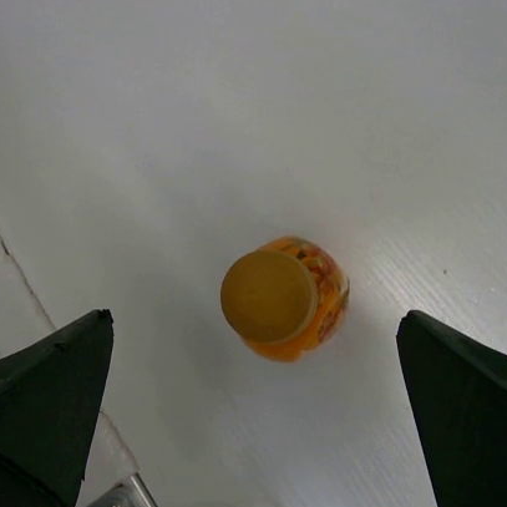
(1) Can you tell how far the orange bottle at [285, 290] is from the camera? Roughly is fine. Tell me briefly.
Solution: It's 20 centimetres away.
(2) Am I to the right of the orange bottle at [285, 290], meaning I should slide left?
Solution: No
